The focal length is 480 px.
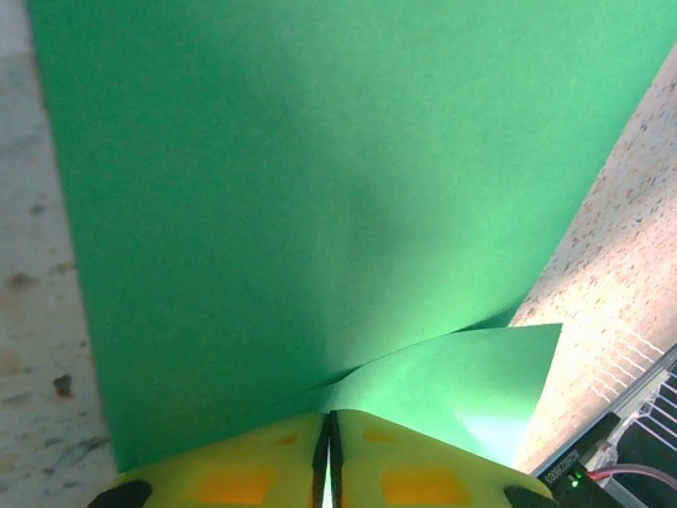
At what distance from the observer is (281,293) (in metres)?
0.07

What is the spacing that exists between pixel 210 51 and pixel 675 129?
13.7 centimetres

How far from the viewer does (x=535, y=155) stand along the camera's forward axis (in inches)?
3.49

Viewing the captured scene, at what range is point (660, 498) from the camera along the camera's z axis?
644 mm

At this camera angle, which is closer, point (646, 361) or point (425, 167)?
point (425, 167)

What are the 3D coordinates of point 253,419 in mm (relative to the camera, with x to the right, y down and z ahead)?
(-14, 27, 78)

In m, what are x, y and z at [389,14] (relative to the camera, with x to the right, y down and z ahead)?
(0.005, -0.025, 0.051)

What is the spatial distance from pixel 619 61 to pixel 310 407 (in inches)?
3.36

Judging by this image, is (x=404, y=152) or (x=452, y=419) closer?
(x=404, y=152)

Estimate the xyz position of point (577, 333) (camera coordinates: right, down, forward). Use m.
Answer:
(0.093, 0.031, 0.190)

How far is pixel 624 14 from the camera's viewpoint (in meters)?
0.08

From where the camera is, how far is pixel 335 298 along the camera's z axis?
0.240 ft

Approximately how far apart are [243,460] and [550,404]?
213mm

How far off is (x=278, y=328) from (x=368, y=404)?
0.04 meters

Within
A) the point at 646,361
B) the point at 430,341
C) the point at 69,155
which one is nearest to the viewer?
the point at 69,155

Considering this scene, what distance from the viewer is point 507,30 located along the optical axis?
0.07m

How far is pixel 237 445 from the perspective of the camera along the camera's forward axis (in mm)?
72

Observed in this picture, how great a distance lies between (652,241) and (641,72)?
0.11m

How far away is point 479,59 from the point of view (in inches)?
2.54

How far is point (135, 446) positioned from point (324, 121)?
4.9 centimetres

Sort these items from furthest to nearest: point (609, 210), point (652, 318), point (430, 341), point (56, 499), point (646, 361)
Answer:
point (646, 361)
point (652, 318)
point (609, 210)
point (430, 341)
point (56, 499)

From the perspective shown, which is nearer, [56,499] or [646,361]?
[56,499]

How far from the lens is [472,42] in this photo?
62 millimetres
